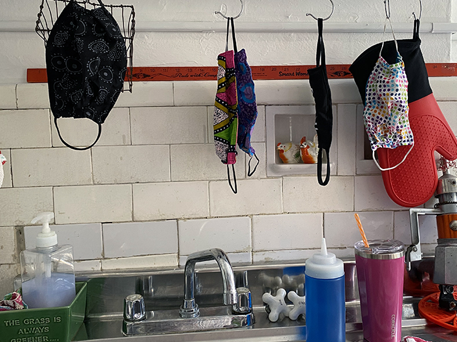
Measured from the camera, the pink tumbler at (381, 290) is 114.3 cm away.
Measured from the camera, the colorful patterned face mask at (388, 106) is 125.3 cm away.
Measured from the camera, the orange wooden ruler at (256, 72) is 134.1 cm away.
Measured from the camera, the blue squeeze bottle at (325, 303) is 111.4 cm away.
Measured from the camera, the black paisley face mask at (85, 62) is 110.2 cm away.
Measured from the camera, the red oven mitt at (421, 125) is 129.8 cm away.
